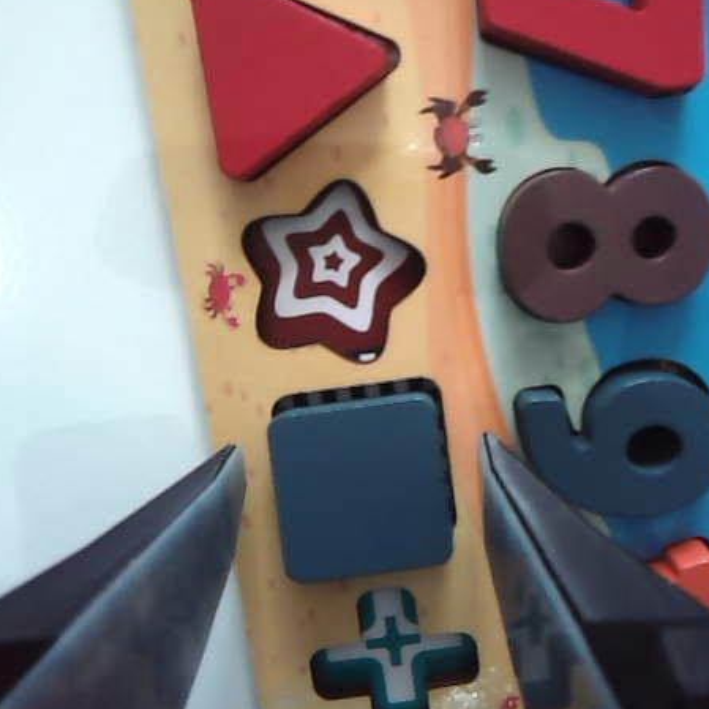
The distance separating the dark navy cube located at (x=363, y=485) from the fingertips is 0.5 cm.
